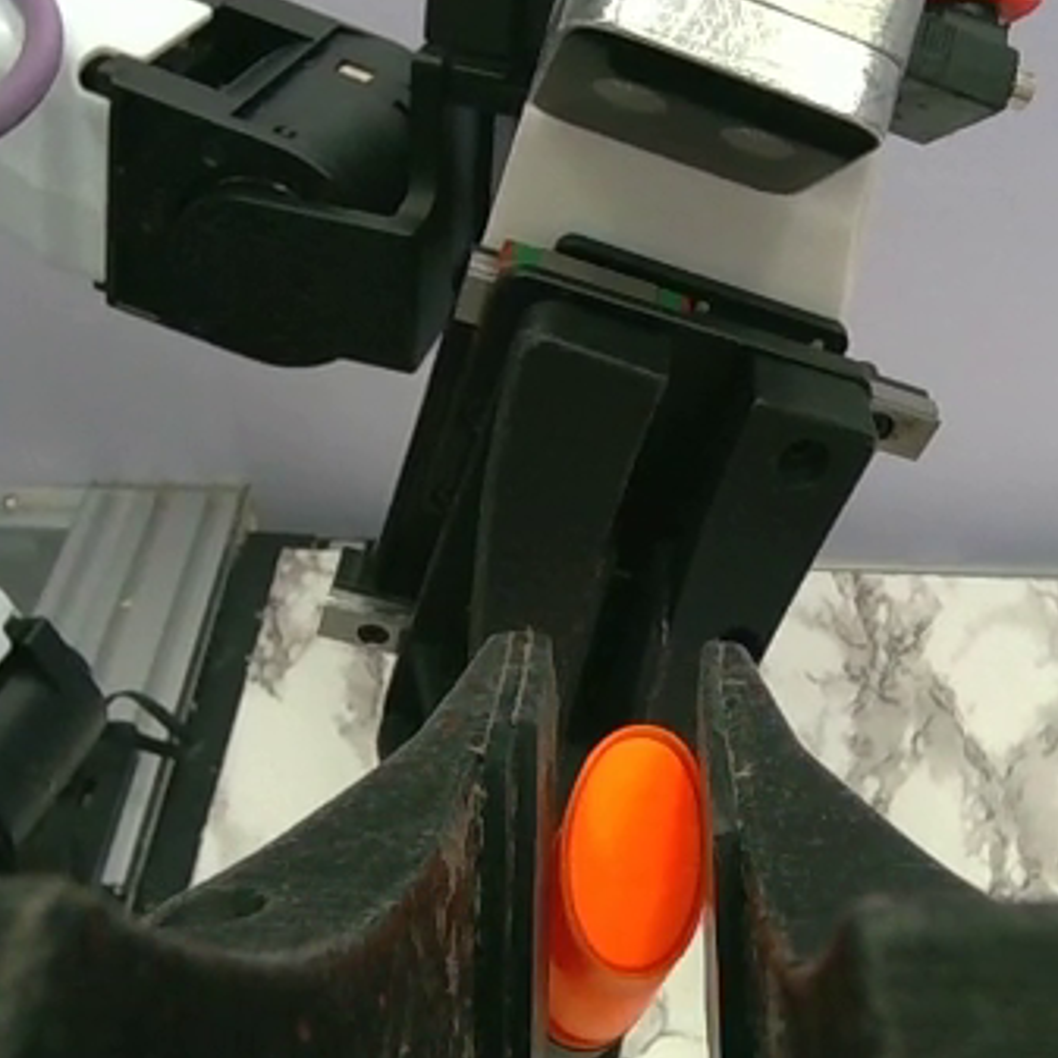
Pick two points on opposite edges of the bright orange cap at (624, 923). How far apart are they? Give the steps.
True size: about 3.2 cm
Endpoints: (616, 1037), (638, 727)
Size in the image = sqrt((638 - 616)^2 + (1037 - 727)^2) = 311 px
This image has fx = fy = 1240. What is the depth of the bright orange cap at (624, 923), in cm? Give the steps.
Depth = focal length * true size / size in the image = 1240 * 3.2 / 311 = 12.8 cm
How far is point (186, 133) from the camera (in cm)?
23.2
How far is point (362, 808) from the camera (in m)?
0.093
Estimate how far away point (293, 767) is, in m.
0.579
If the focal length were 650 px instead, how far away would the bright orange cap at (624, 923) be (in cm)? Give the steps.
Depth = focal length * true size / size in the image = 650 * 3.2 / 311 = 6.7 cm
